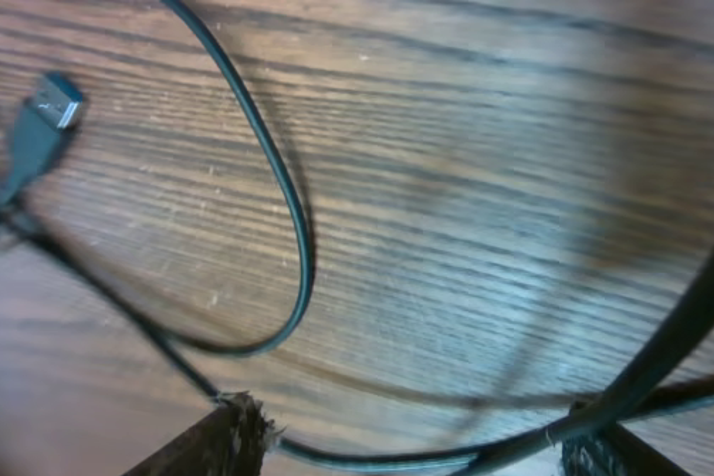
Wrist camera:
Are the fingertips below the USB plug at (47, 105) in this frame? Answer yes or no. yes
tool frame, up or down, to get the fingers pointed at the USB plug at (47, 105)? up
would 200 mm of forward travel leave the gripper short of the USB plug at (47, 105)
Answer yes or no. no
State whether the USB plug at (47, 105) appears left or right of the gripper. left
